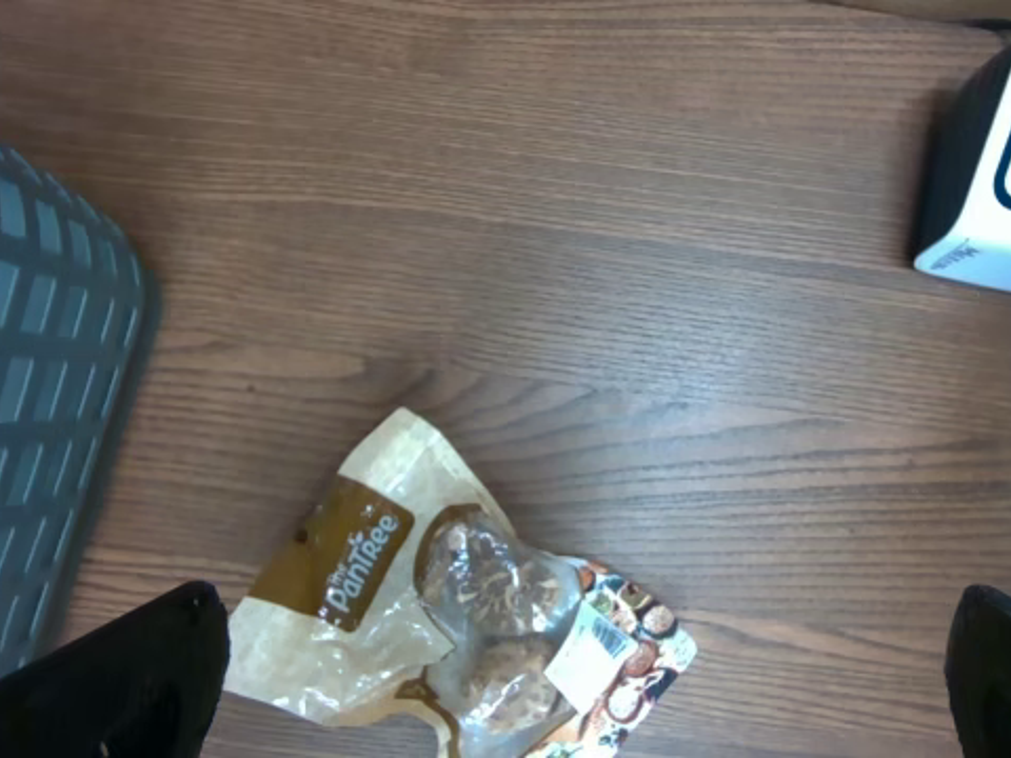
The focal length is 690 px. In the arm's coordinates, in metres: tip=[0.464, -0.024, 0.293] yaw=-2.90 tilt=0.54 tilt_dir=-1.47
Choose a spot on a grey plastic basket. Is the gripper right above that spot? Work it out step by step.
Grey plastic basket: pixel (30, 312)
Spot straight below the gripper: (534, 479)
Error right in the picture ≈ -0.207 m
Error up in the picture ≈ 0.074 m
Picture right, in the arm's axes = (cos(yaw), sin(yaw)) = (cos(-2.90), sin(-2.90)) = (-0.971, -0.239)
Picture up, in the arm's axes = (-sin(yaw), cos(yaw)) = (0.239, -0.971)
Move = error right × picture right + error up × picture up = -0.207 × (-0.971, -0.239) + 0.074 × (0.239, -0.971) = (0.219, -0.022) m
New position = tip + move = (0.464, -0.024) + (0.219, -0.022) = (0.683, -0.046) m
Length of the move = √(0.219² + (-0.022)²) = 0.220 m
Lined up (within 0.02 m)? 0.220 ≥ 0.02, so no
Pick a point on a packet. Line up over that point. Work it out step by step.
Packet: pixel (409, 613)
Spot straight below the gripper: (534, 479)
Error right in the picture ≈ -0.062 m
Error up in the picture ≈ -0.065 m
Picture right, in the arm's axes = (cos(yaw), sin(yaw)) = (cos(-2.90), sin(-2.90)) = (-0.971, -0.239)
Picture up, in the arm's axes = (-sin(yaw), cos(yaw)) = (0.239, -0.971)
Move = error right × picture right + error up × picture up = -0.062 × (-0.971, -0.239) + (-0.065) × (0.239, -0.971) = (0.045, 0.078) m
New position = tip + move = (0.464, -0.024) + (0.045, 0.078) = (0.509, 0.054) m
Length of the move = √(0.045² + 0.078²) = 0.090 m
Lined up already (within 0.02 m)? 0.090 ≥ 0.02, so no
